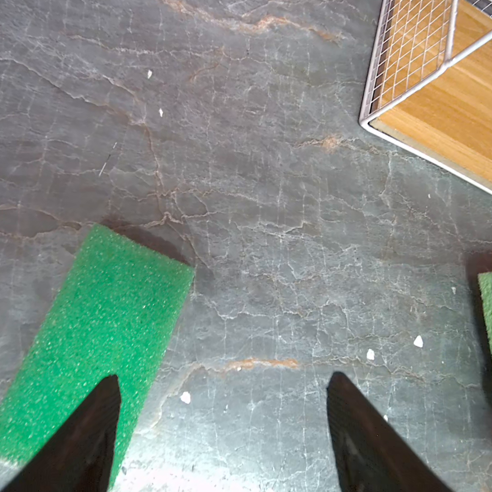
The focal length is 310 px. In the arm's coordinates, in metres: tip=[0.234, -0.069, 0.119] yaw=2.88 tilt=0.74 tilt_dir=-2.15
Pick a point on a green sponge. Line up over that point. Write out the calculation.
Green sponge: pixel (106, 328)
Spot straight below the gripper: (171, 340)
Gap right in the image: about -0.039 m
Gap up in the image: about 0.009 m
Image right, in the arm's axes = (cos(yaw), sin(yaw)) = (cos(2.88), sin(2.88)) = (-0.966, 0.259)
Image up, in the arm's axes = (-sin(yaw), cos(yaw)) = (-0.259, -0.966)
Move = gap right * image right + gap up * image up = -0.039 * (-0.966, 0.259) + 0.009 * (-0.259, -0.966) = (0.035, -0.019) m
Goal = tip + move = (0.234, -0.069) + (0.035, -0.019) = (0.269, -0.088) m
Distance to move = sqrt(0.035^2 + (-0.019)^2) = 0.040 m
Lined up before moving (within 0.02 m)? 0.040 >= 0.02, so no
